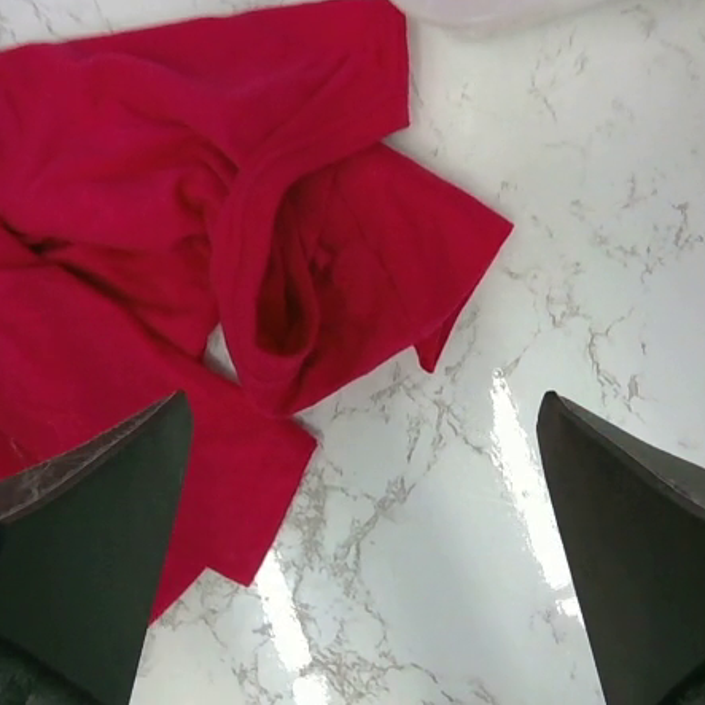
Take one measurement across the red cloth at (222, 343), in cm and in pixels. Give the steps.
Actual size ≈ 29.0 cm
Edge pixels: (130, 32), (277, 528)
Size in the image = √((277 − 130)² + (528 − 32)²) = 517 px
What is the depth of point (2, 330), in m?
0.335
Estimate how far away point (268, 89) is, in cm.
32.3
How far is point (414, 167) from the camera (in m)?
0.326
